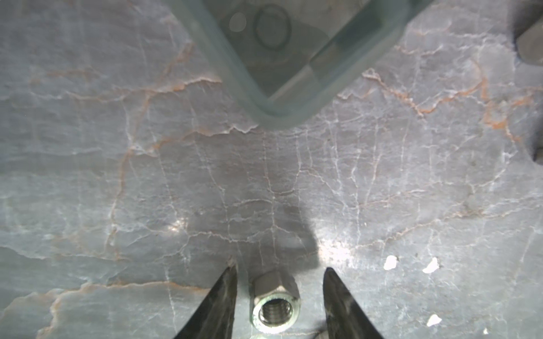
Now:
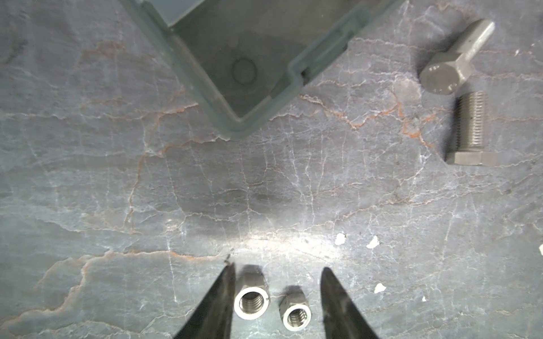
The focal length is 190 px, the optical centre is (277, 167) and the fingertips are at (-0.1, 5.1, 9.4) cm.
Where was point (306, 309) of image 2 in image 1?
out of view
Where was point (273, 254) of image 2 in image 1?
[304, 282]
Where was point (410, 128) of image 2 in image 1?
[494, 115]
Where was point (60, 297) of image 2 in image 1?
out of view
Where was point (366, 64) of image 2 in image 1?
[445, 21]
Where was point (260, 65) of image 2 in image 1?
[294, 19]
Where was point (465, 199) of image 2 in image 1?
out of view
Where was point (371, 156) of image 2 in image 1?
[439, 155]
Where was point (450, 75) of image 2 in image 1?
out of view
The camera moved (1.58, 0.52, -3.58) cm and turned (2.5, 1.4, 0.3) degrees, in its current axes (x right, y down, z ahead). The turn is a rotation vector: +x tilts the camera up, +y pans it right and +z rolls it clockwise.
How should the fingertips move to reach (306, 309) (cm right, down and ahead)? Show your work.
Match in image 1: out of view, so can't triangulate
Depth by eye ≈ 13.9 cm
Right of the camera ≈ 2.1 cm
Down from the camera ≈ 9.8 cm
Offset = (right, down, depth) - fingertips = (2.1, 9.8, 13.9) - (-0.1, 5.1, 9.4) = (2.2, 4.7, 4.5) cm
Between the fingers? no
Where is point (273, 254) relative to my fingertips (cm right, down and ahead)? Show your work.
Match in image 1: (304, 282)
Lens distortion: small
Corrected for the turn = (304, 282) rotated by (-2.5, -1.4, -0.3) degrees = (301, 293)
Shift in y = 293 - 254 = 39 px
Pixels from centre = 293 - 167 = 126 px
Depth = (focal length · move down - pixels from centre · move ahead) / shift = (190 · 0.52 - 126 · (-3.58)) / 39 = (98.8 - (-451.08)) / 39 = 549.88 / 39 = 14.1 cm
Right of the camera ≈ -0.3 cm
Down from the camera ≈ 6.0 cm
Offset = (right, down, depth) - fingertips = (-0.3, 6.0, 14.1) - (-0.1, 5.1, 9.4) = (-0.2, 0.9, 4.7) cm
Between the fingers? no
